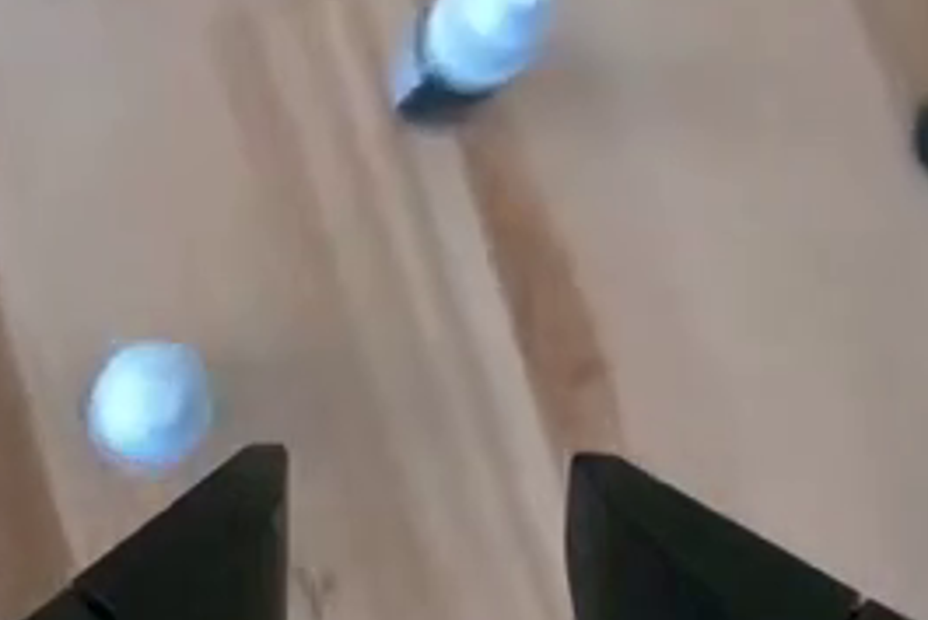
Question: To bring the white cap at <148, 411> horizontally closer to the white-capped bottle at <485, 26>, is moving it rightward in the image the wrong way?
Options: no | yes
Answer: no

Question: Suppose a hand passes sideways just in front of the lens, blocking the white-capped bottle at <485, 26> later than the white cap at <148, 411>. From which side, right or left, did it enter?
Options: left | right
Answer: left

